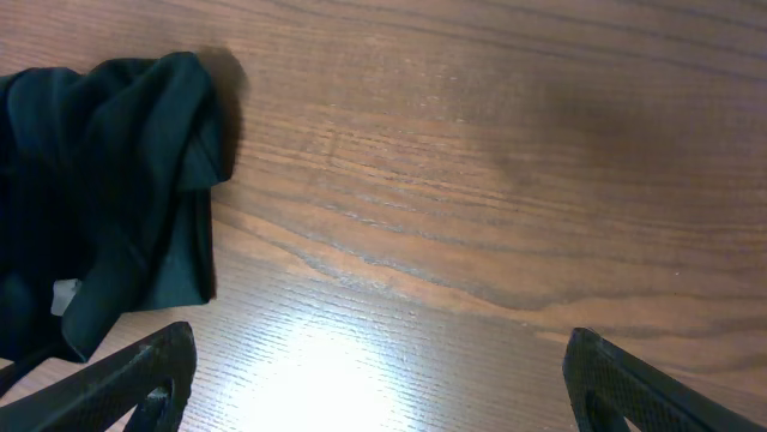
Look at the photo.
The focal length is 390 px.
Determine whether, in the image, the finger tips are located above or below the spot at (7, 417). In the image, the finger tips are above the spot at (7, 417).
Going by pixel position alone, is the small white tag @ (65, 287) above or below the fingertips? In the image, the small white tag @ (65, 287) is above the fingertips.
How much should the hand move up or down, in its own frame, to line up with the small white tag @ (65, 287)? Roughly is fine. You'd move 10 cm down.
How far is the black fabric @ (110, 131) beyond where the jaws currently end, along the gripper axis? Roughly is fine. That'd be 22 cm.
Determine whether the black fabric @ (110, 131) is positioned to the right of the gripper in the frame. No.
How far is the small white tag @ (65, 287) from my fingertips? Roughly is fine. 32 cm away.
